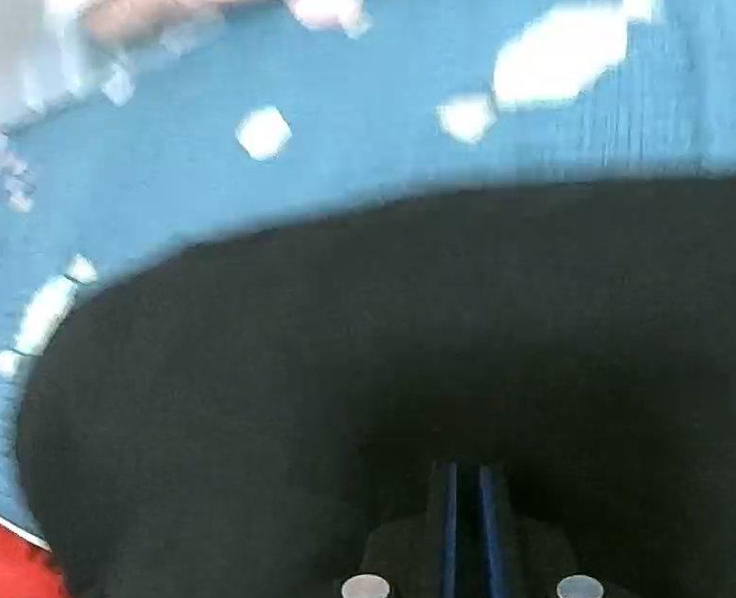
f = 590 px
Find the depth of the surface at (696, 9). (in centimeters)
27.7 cm
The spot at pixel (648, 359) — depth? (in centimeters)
13.0 cm
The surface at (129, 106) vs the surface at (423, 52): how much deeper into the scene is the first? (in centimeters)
22.7 cm
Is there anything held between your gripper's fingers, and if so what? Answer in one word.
Nothing
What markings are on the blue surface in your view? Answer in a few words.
Scattered white angular shapes
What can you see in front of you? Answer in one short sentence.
I can see a large dark rounded object, a blue surface with white shapes, a bit of red at the corner, and my gripper.
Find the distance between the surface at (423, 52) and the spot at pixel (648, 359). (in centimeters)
30.5 cm
